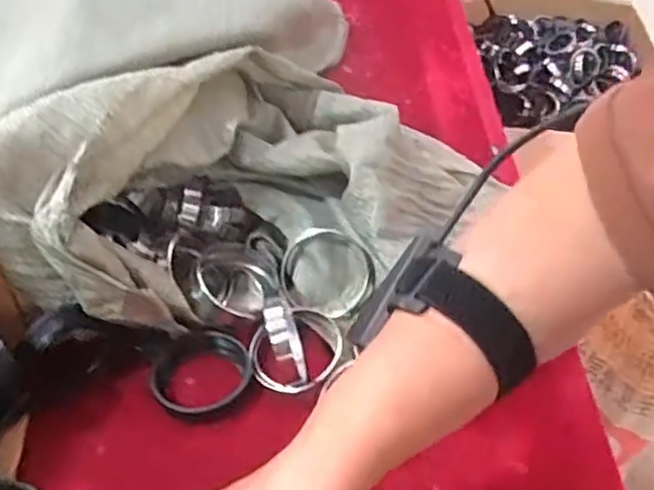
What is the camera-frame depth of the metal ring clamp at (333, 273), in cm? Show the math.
Edge pixels: (280, 273), (375, 273)
True size across the line of sight ≈ 7.6 cm
Size in pixels = 375 - 280 = 95 px
Focal length ≈ 680 px
Distance = focal length * true size / size in pixels = 680 * 7.6 / 95 = 54.4 cm
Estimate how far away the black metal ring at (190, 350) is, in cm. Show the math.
Edge pixels: (150, 372), (253, 372)
True size across the line of sight ≈ 7.5 cm
Size in pixels = 253 - 150 = 103 px
Distance = focal length * true size / size in pixels = 680 * 7.5 / 103 = 49.5 cm
